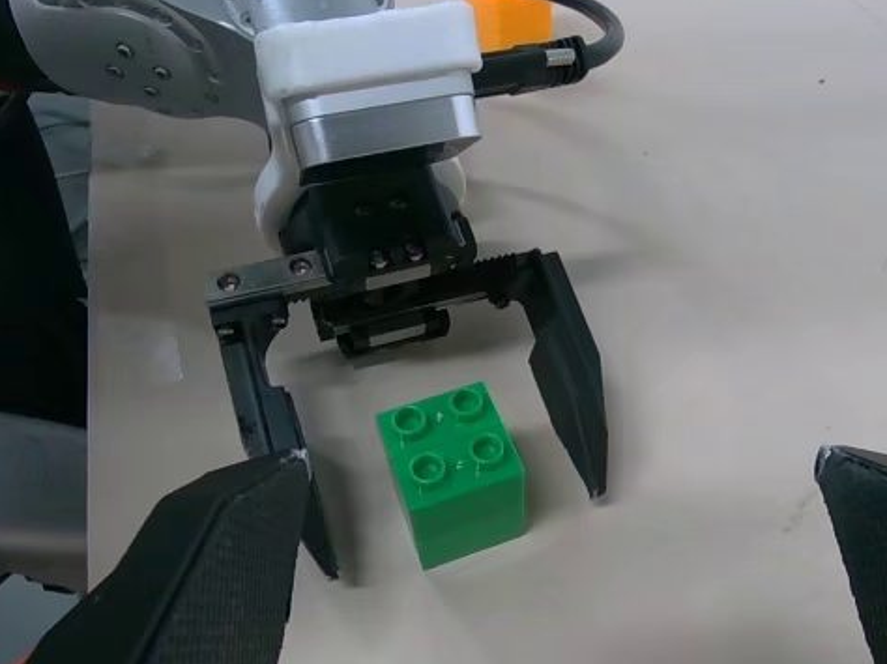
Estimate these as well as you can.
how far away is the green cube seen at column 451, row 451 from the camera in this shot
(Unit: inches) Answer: The depth is 8 in.
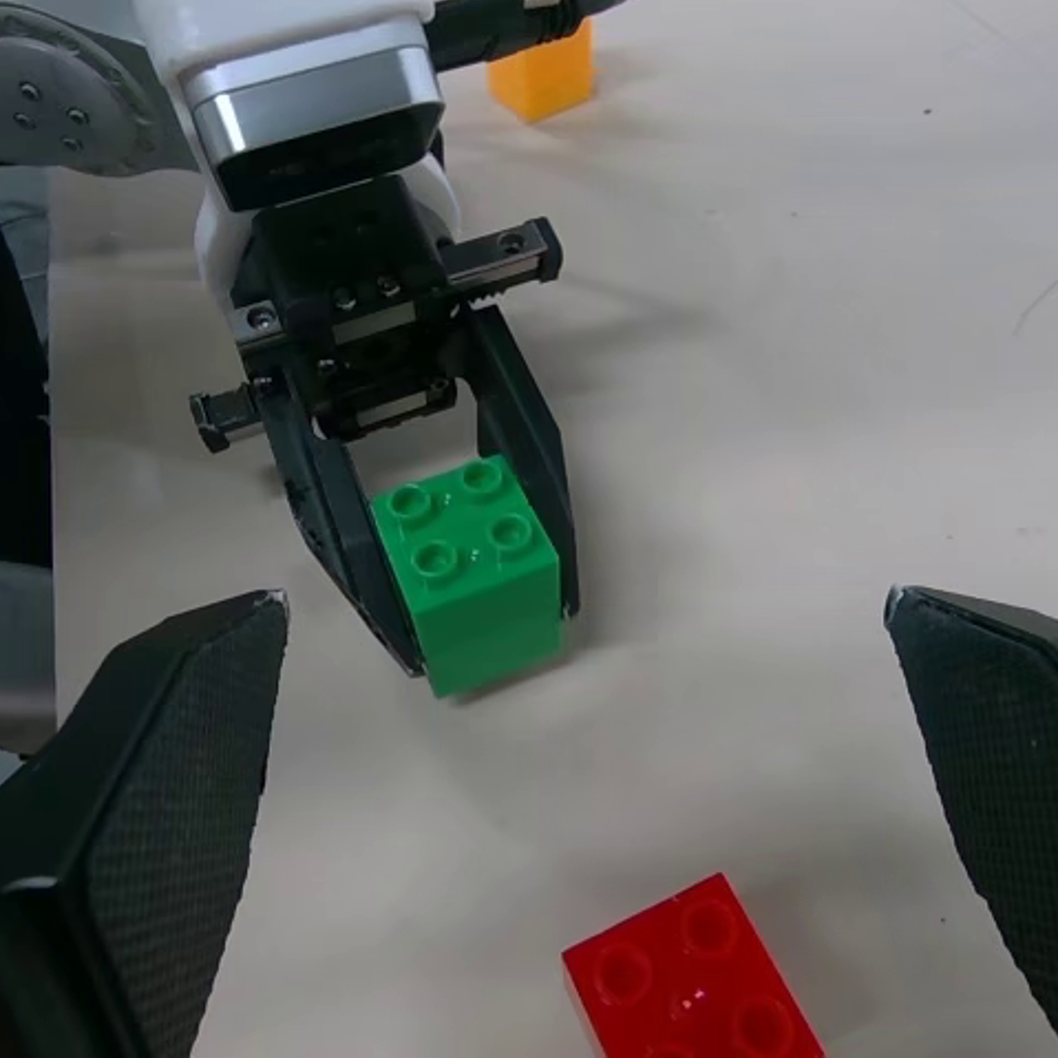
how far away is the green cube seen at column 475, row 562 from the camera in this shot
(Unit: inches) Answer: The depth is 7 in.
